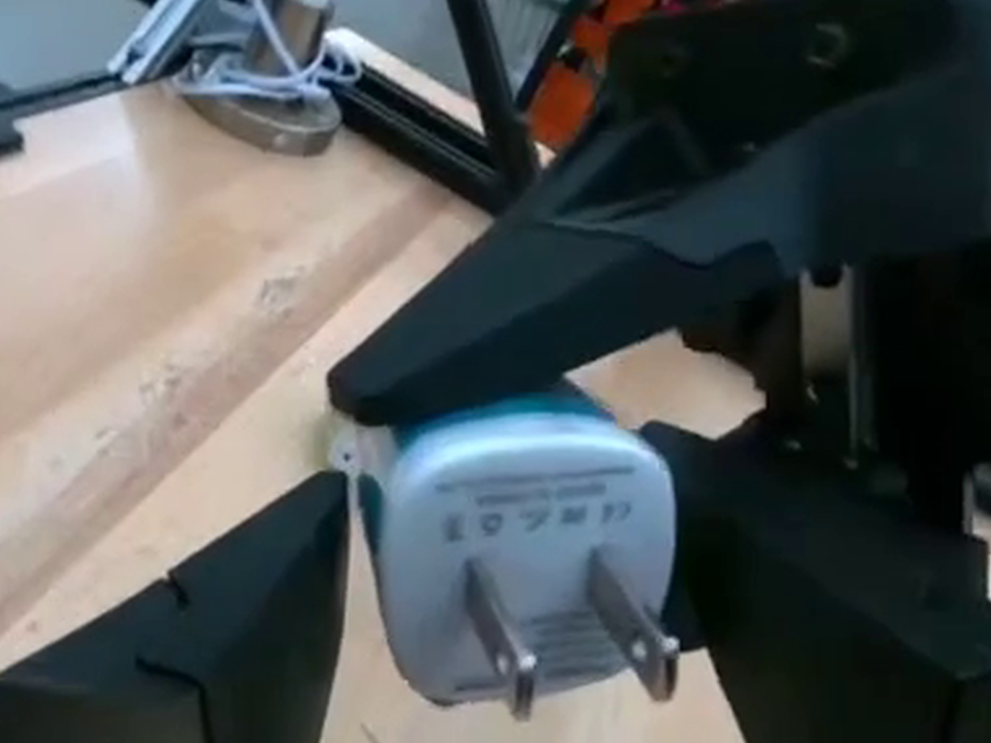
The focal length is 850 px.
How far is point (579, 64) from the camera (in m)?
2.44
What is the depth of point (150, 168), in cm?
42.6
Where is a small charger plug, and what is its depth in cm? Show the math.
Location: (513, 495)
Opposite edges: (377, 576), (672, 538)
Apparent size = √((672 − 377)² + (576 − 538)²) = 297 px
True size ≈ 3.3 cm
Distance = focal length × true size ÷ apparent size = 850 × 3.3 ÷ 297 = 9.4 cm
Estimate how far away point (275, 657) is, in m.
0.07
